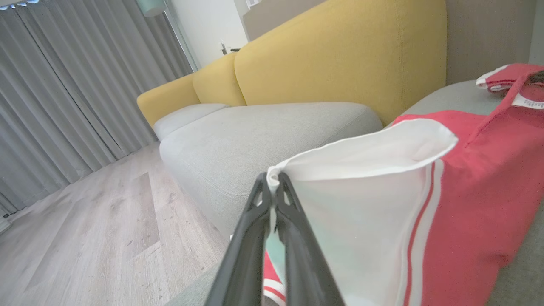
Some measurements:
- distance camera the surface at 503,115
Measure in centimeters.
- The camera is 21.6 cm from the surface at 503,115.
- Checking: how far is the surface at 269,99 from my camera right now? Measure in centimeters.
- The depth is 121.5 cm.
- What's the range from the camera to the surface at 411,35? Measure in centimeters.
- 55.3 cm or so.
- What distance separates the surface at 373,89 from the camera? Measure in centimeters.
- Maybe 66.6 cm.
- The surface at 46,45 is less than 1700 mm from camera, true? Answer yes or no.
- No
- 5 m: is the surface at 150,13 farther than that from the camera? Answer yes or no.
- No
